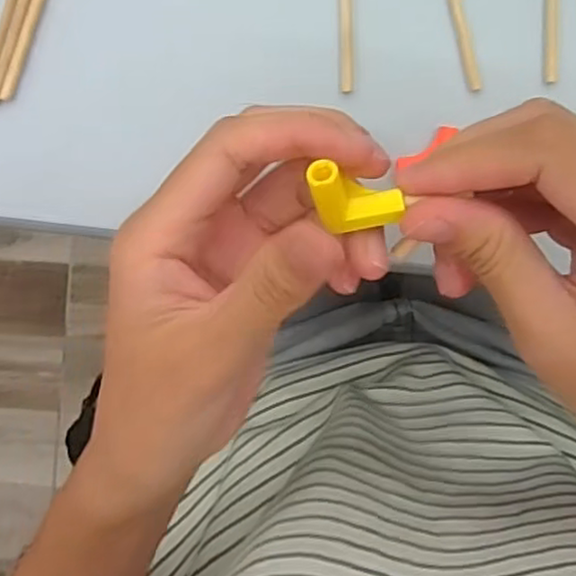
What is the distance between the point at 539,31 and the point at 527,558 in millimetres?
219

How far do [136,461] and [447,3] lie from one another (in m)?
0.224

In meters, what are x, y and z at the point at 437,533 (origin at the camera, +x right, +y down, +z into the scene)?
(0.064, 0.098, 0.310)

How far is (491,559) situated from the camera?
28.7 centimetres

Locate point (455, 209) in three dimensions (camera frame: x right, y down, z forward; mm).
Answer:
(47, -23, 187)

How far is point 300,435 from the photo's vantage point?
1.328ft

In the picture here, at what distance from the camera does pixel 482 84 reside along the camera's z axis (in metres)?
0.291

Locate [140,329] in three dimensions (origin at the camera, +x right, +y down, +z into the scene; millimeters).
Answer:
(-44, 10, 215)

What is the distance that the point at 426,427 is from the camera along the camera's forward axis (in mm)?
391

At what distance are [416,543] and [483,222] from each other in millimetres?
162

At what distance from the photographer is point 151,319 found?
21.2cm

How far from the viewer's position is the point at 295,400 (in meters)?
0.433

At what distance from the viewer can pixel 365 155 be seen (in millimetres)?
188

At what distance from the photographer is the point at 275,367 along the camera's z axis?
18.76 inches

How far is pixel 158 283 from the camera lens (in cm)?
20.9

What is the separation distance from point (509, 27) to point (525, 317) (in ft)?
0.534

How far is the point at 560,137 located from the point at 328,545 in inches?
7.34

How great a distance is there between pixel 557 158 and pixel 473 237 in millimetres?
34
